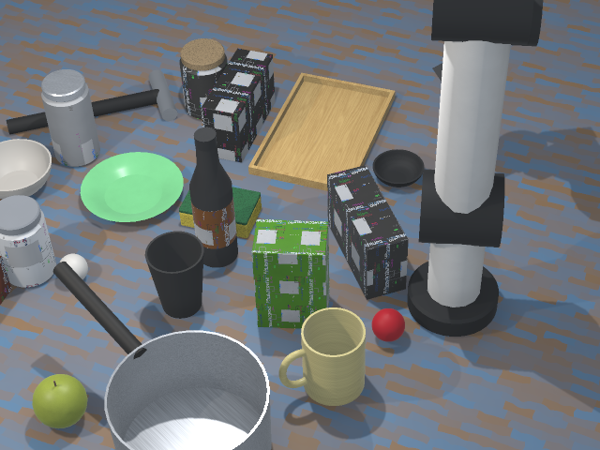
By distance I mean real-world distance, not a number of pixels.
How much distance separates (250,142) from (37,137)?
0.357 metres

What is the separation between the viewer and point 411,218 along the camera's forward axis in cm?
178.5

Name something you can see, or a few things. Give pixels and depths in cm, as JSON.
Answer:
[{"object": "mug", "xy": [326, 370], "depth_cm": 149.0}]

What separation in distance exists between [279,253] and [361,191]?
0.205 metres

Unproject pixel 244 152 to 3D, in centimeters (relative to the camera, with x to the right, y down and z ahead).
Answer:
(-9.0, -11.7, 188.5)

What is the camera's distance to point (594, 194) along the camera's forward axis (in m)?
1.812

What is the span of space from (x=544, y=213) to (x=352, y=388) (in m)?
0.462

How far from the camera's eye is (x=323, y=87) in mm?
2014

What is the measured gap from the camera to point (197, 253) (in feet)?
5.354

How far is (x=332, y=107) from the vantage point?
1975 millimetres

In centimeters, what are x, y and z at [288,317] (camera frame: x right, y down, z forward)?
(-1.6, 12.8, 162.0)

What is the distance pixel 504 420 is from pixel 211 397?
38.5 cm

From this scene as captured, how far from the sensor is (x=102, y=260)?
5.714 feet

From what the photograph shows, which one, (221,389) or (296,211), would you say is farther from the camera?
(296,211)

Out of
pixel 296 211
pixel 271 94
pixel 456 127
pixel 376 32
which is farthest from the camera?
pixel 376 32

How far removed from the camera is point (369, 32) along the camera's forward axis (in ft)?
6.985

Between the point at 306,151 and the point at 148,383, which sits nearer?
the point at 148,383

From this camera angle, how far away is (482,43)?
1.278m
